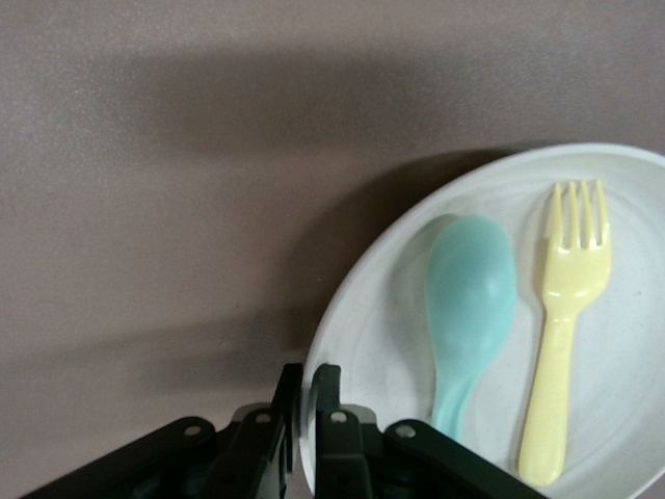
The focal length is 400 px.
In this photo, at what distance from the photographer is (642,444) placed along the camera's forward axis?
206 millimetres

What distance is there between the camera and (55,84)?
120 mm

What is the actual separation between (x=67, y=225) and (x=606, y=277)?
20.3cm

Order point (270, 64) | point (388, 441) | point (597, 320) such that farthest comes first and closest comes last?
1. point (597, 320)
2. point (270, 64)
3. point (388, 441)

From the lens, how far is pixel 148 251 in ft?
0.463

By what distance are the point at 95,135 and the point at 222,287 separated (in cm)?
6.5

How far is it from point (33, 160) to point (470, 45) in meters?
0.149

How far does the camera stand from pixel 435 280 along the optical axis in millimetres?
149

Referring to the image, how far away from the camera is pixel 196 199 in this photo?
13.9 centimetres

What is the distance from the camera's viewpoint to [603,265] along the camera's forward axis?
0.525 ft

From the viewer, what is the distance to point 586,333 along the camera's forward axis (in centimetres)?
19.2

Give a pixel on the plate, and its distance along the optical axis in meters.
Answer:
(378,333), 0.167 meters

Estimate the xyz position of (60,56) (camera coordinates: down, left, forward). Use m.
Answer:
(-0.058, 0.081, 0.118)

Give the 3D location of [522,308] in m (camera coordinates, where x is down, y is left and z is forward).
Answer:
(0.024, -0.083, 0.177)

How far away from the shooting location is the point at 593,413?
20.8 cm

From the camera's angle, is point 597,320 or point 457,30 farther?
point 597,320

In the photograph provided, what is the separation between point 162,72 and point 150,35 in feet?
0.034

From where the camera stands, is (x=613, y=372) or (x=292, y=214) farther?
(x=613, y=372)

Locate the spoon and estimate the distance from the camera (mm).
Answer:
(470,301), 144 mm
